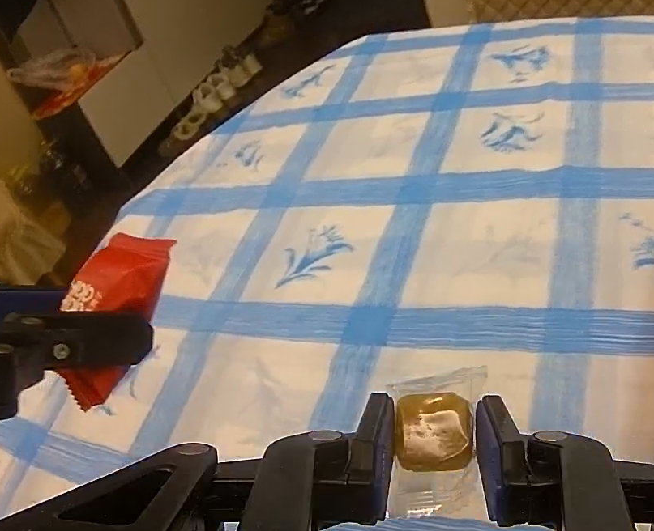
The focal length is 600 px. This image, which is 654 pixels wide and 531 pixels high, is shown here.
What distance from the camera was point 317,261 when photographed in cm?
40.3

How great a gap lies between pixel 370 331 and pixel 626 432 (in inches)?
6.03

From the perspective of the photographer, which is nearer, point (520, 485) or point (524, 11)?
point (520, 485)

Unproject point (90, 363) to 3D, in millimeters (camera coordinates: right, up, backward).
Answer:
(-80, -32, -190)

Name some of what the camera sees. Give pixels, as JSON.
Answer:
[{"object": "brown clear-wrapped candy", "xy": [434, 430]}]

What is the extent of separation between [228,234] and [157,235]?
7.9 centimetres

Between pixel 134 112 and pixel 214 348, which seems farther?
pixel 134 112

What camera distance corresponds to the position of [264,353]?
362 mm

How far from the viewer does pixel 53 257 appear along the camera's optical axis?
1.64 metres

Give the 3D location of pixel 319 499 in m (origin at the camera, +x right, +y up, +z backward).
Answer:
(-0.002, -0.035, -0.088)

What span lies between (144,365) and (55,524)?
0.34 m

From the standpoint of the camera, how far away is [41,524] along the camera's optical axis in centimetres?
6.8

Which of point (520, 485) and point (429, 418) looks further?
point (429, 418)

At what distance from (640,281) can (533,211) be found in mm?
88

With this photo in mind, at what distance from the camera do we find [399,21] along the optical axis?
8.303 feet

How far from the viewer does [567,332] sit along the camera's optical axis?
0.960 ft

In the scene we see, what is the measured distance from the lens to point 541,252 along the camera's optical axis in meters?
0.34

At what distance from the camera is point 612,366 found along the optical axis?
0.882 ft
